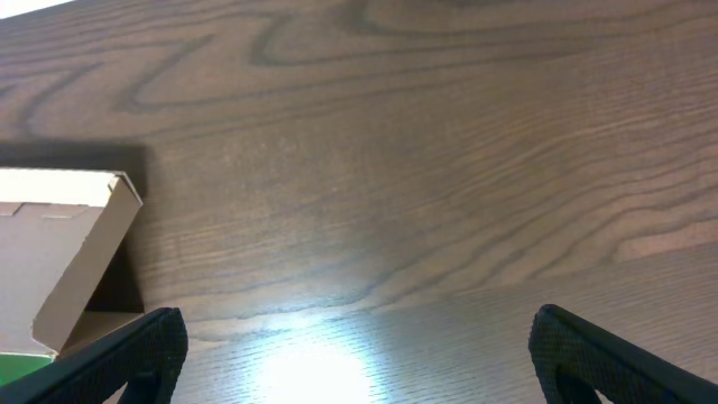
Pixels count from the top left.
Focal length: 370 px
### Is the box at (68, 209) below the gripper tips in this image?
No.

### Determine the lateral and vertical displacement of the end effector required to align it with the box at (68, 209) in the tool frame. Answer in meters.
To center the box at (68, 209) on the tool axis, the gripper moves 0.263 m to the left and 0.073 m down.

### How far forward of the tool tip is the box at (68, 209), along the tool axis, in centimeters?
Still 22.2 cm.

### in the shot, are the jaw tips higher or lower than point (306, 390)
The jaw tips are higher in the shot.

